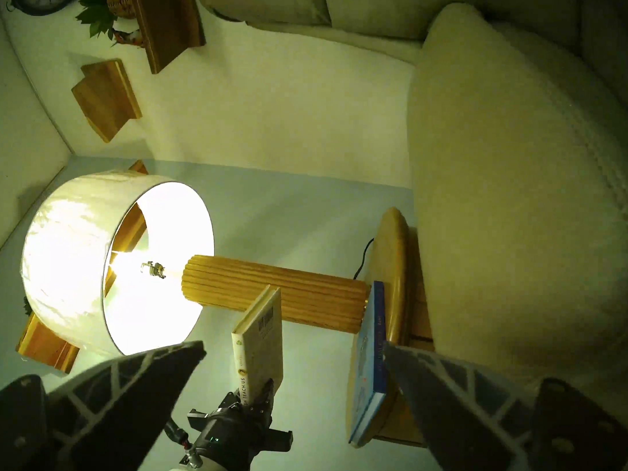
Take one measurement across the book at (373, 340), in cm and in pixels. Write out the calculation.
Physical span ≈ 22.4 cm
Edges: (366, 429), (379, 281)
Span in the image = √((379 - 366)² + (429 - 281)²) = 149 px
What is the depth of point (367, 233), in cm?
118.0
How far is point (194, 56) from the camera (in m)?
0.992
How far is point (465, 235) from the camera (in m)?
0.169
